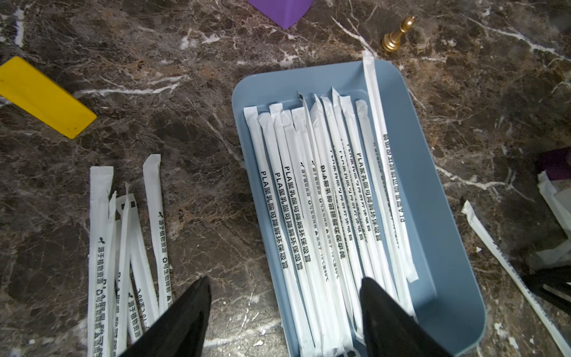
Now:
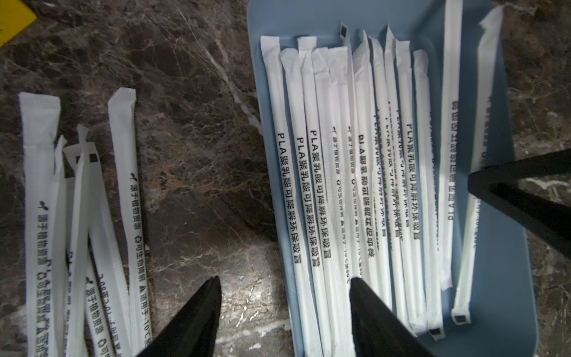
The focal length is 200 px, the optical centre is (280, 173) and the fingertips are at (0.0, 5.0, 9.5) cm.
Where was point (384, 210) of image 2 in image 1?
[349, 220]
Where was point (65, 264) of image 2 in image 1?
[115, 282]
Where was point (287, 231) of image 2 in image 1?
[275, 244]
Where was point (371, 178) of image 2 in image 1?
[334, 196]
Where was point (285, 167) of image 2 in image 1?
[268, 195]
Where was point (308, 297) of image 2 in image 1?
[297, 296]
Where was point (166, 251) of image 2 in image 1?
[184, 268]
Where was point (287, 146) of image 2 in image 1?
[269, 180]
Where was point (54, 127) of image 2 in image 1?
[109, 186]
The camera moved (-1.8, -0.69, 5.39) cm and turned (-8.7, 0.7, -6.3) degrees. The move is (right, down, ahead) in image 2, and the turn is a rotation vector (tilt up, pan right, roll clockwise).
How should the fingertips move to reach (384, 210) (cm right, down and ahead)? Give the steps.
In image 1: (349, 220)
Lens distortion: small
Without the rotation = (349, 220) rotated by (8.7, -0.7, 6.3) degrees = (341, 196)
Shift in x = 341 − 384 = -43 px
Pixels from centre = 341 − 280 = 61 px
Depth = (focal length × move right − pixels from centre × move ahead) ÷ shift = (200 × (-1.8) − 61 × 5.39) ÷ (-43) = (-360 − 328.79) ÷ (-43) = -688.79 ÷ (-43) = 16.0 cm
Right of the camera ≈ 8.3 cm
Down from the camera ≈ 2.8 cm
Offset = (right, down, depth) − fingertips = (8.3, 2.8, 16.0) − (0.0, 5.0, 9.5) = (8.3, -2.2, 6.5) cm
Between the fingers? no
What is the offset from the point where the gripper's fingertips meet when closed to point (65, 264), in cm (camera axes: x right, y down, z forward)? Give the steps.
In image 1: (115, 282)
Lens distortion: small
Without the rotation = (115, 282) rotated by (8.7, -0.7, 6.3) degrees = (112, 229)
Shift in x = 112 − 65 = 47 px
Pixels from centre = 112 − 280 = -168 px
Depth = (focal length × move right − pixels from centre × move ahead) ÷ shift = (200 × (-1.8) − (-168) × 5.39) ÷ 47 = (-360 − (-905.52)) ÷ 47 = 545.52 ÷ 47 = 11.6 cm
Right of the camera ≈ -12.5 cm
Down from the camera ≈ 5.0 cm
Offset = (right, down, depth) − fingertips = (-12.5, 5.0, 11.6) − (0.0, 5.0, 9.5) = (-12.5, 0.0, 2.1) cm
Between the fingers? no
